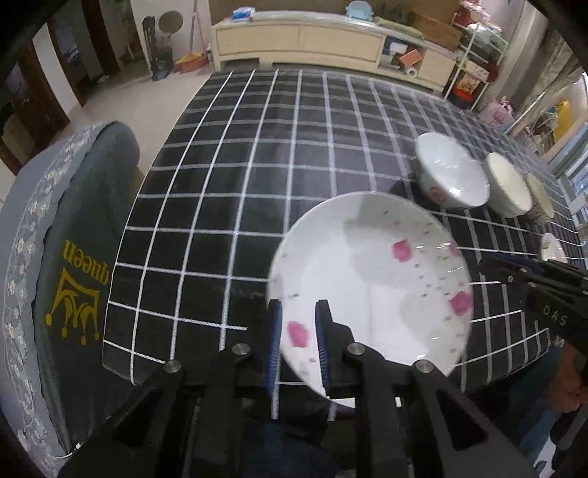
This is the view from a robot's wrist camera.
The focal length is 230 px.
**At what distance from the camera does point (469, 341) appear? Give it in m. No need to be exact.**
0.19 metres.

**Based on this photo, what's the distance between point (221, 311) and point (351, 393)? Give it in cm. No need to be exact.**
16 centimetres.

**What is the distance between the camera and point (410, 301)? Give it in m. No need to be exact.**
0.20 metres.

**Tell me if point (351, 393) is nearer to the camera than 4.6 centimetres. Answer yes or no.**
No.

